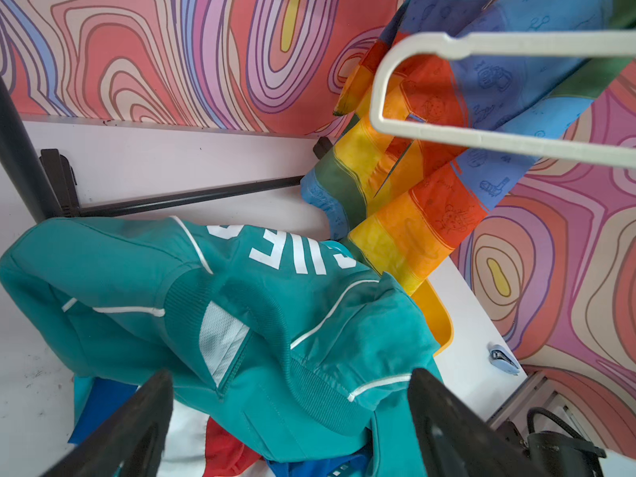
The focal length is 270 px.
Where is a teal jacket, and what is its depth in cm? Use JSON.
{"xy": [290, 340], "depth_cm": 23.2}
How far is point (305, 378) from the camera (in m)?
0.23
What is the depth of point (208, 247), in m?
0.24
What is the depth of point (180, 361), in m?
0.20
